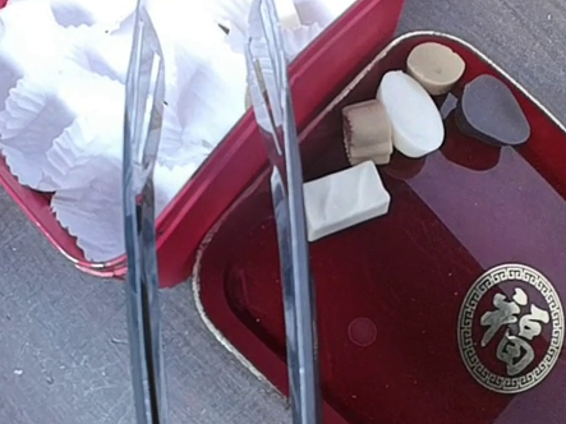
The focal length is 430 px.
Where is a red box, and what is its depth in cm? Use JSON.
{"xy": [354, 38], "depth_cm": 14.1}
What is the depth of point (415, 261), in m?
0.167
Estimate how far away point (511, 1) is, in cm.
17.5
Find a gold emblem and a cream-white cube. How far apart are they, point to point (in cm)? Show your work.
Gold emblem: at (510, 319), depth: about 15.7 cm
Cream-white cube: at (351, 197), depth: about 15.9 cm
Gap across the image: about 8.8 cm
Depth gap = 15.9 - 15.7 = 0.2 cm
Total distance = sqrt(gap across the image^2 + depth gap^2) = sqrt(8.8^2 + 0.2^2) = 8.8 cm
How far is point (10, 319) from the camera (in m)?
0.193
